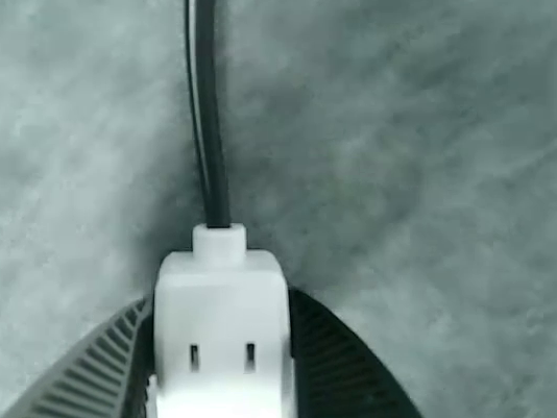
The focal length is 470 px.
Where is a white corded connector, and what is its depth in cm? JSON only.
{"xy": [222, 358], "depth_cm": 10.0}
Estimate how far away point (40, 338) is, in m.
0.129
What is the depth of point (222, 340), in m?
0.099
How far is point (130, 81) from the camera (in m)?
0.099
